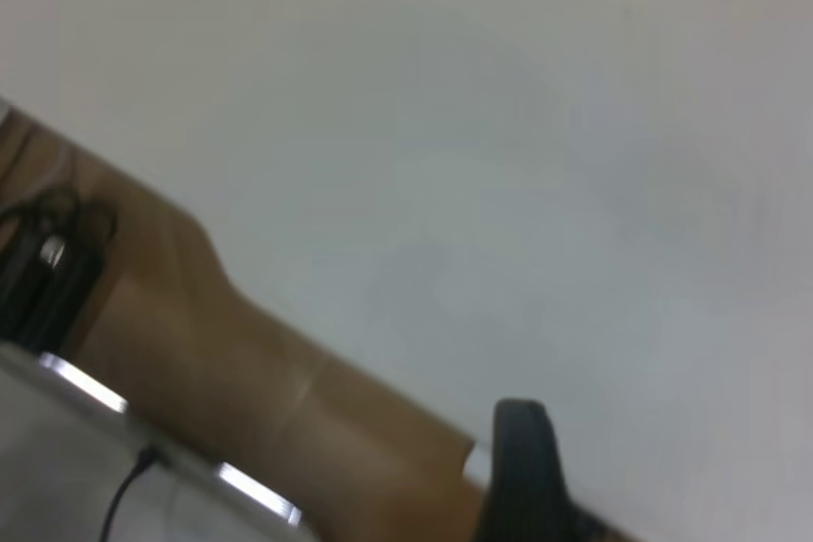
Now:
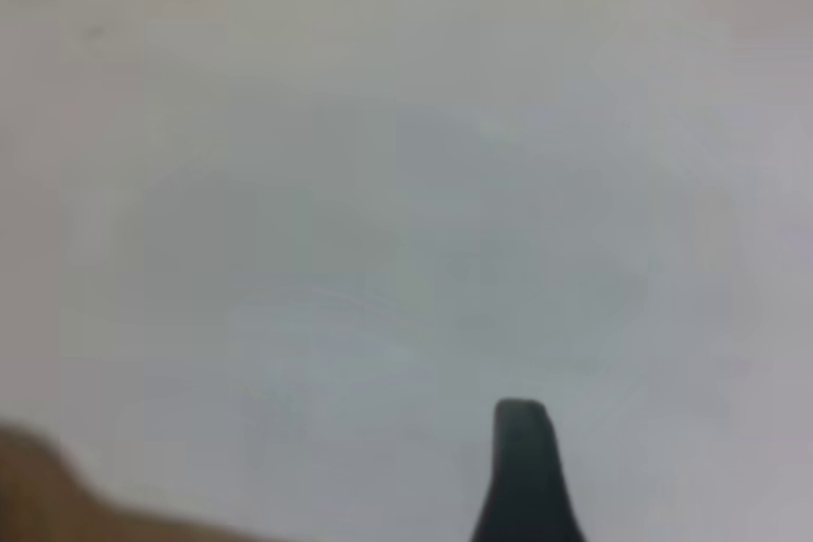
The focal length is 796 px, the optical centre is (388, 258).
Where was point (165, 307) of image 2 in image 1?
[318, 147]
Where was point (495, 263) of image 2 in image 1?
[653, 191]
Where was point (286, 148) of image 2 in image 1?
[474, 11]
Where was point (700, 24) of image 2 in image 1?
out of view
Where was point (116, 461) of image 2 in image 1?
[244, 279]
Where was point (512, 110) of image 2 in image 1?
[725, 29]
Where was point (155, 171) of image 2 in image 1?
[338, 2]
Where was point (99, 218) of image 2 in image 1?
[274, 38]
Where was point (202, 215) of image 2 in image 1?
[373, 62]
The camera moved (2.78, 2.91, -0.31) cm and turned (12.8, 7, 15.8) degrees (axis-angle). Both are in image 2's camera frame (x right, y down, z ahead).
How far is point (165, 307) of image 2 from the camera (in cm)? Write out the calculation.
In image 1: (318, 147)
Lens distortion: small
Corrected for the turn = (318, 147) rotated by (-12.8, -7, -15.8) degrees = (216, 361)
Shift in y = 361 - 307 = 54 px
Pixels from centre = 361 - 258 = 103 px
Depth = (focal length × move down - pixels from centre × move ahead) / shift = (796 × 2.91 - 103 × (-0.31)) / 54 = (2316.36 - (-31.93)) / 54 = 2348.29 / 54 = 43.5 cm
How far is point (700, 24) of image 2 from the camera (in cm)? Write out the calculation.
In image 1: out of view, so can't triangulate
Depth ≈ 54.4 cm
